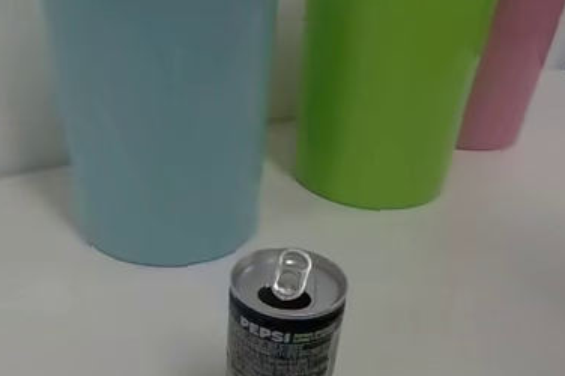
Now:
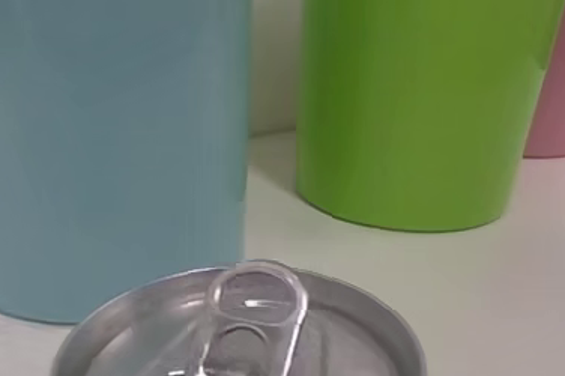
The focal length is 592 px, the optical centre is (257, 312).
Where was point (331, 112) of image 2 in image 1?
[320, 125]
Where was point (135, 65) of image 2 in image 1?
[209, 120]
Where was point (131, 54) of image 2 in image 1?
[207, 115]
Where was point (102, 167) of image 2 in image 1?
[186, 176]
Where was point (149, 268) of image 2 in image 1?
[207, 233]
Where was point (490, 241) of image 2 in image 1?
[425, 215]
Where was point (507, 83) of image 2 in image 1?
[435, 112]
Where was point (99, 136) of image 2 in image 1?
[186, 158]
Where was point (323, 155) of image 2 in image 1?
[314, 153]
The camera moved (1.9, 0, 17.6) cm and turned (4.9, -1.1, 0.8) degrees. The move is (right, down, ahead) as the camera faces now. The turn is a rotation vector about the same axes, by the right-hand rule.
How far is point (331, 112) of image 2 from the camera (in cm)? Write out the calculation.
Same point in image 1: (320, 125)
Lens distortion: small
Corrected for the turn = (320, 125) rotated by (-4.9, 1.1, -0.8) degrees = (328, 178)
Parallax in y = 178 - 112 = 66 px
Pixels from centre = 178 - 312 = -134 px
Depth = (focal length * move down - pixels from centre * move ahead) / parallax = (592 * 0 - (-134) * 17.6) / 66 = (0 - (-2358.4)) / 66 = 2358.4 / 66 = 35.7 cm
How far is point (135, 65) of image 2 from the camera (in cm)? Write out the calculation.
Same point in image 1: (209, 120)
Lens distortion: small
Corrected for the turn = (209, 120) rotated by (-4.9, 1.1, -0.8) degrees = (219, 175)
Parallax in y = 175 - 65 = 110 px
Pixels from centre = 175 - 312 = -137 px
Depth = (focal length * move down - pixels from centre * move ahead) / parallax = (592 * 0 - (-137) * 17.6) / 110 = (0 - (-2411.2)) / 110 = 2411.2 / 110 = 21.9 cm
